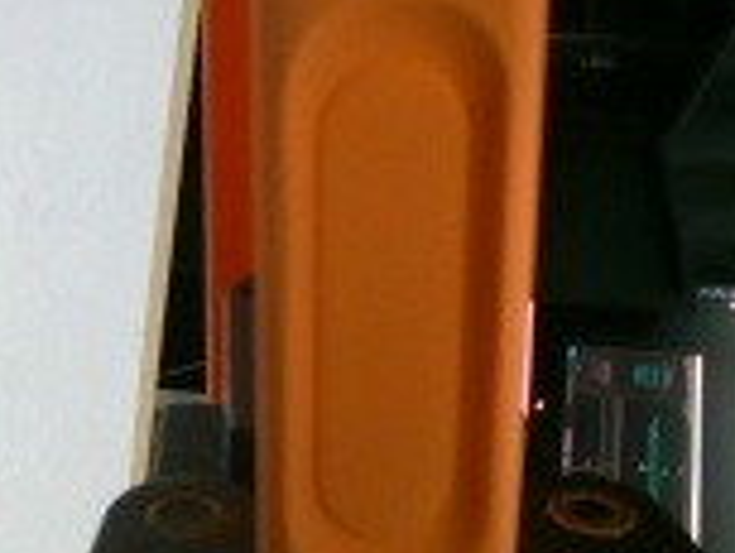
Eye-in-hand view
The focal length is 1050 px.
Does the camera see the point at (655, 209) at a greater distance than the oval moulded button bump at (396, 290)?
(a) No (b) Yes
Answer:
b
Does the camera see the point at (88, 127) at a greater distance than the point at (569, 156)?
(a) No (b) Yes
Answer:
a
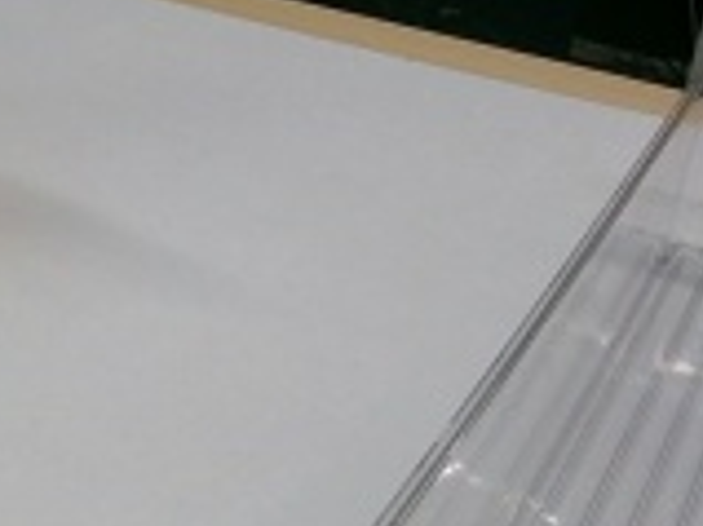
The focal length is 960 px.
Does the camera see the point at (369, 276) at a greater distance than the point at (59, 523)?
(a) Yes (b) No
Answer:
a
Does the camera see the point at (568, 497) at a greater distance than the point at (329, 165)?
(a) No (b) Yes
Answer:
a
